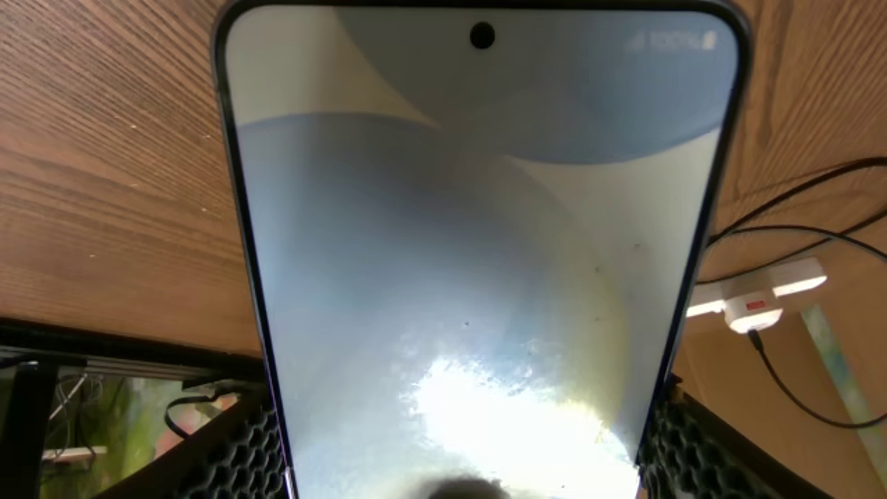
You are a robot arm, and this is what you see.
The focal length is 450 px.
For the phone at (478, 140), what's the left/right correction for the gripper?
right 0.6 centimetres
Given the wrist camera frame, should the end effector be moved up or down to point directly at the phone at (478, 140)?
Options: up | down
up
